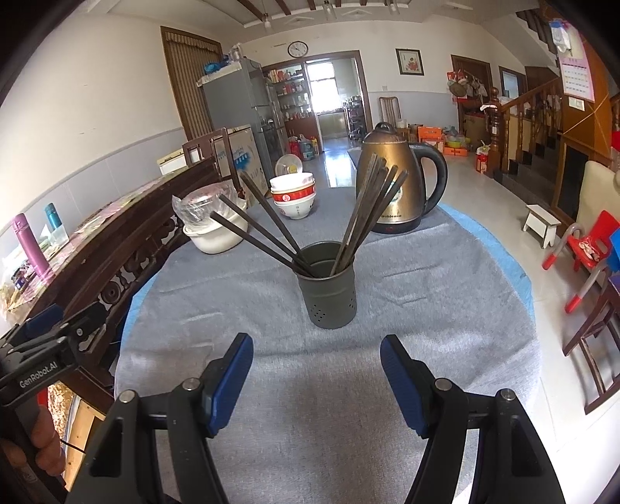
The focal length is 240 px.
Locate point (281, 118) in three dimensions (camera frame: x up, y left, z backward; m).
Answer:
(2.660, 0.560, -3.441)

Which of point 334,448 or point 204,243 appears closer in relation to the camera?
point 334,448

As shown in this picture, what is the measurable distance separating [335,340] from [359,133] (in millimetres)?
4965

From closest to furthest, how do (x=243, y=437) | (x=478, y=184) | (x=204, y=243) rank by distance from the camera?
(x=243, y=437)
(x=204, y=243)
(x=478, y=184)

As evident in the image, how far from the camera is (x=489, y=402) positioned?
2.47 inches

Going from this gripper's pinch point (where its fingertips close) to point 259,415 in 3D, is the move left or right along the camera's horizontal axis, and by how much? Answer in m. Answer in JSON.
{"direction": "left", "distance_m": 0.069}

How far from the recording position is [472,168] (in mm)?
2625

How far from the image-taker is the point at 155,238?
2.012ft

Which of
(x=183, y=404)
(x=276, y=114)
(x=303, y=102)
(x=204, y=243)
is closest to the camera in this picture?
(x=183, y=404)

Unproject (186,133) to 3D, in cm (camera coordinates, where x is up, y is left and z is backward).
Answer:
(152.7, 139.1, -200.7)

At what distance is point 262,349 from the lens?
33.3 centimetres

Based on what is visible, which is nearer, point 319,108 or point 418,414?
point 418,414

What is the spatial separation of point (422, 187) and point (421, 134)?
3946mm

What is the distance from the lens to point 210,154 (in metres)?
1.450

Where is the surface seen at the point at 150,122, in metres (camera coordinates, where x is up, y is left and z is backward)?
(1.378, 1.488, -1.456)

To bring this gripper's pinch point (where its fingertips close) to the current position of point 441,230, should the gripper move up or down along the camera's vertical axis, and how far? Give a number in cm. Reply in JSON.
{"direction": "up", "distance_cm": 13.5}

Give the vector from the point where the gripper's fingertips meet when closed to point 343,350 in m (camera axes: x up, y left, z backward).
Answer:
(-0.067, -0.038, -0.179)

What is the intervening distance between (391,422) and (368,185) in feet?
0.817

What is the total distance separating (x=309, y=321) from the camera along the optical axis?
1.184ft

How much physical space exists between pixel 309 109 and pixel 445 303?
467.5 centimetres

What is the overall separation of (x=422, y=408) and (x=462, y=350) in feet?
0.857

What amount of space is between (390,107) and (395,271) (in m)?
4.461

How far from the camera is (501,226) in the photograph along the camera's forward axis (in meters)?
1.463

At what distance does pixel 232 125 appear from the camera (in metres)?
2.415

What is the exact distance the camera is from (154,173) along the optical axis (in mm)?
1616

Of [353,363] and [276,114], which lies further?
[276,114]

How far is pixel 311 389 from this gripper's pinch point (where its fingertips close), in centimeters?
17.8
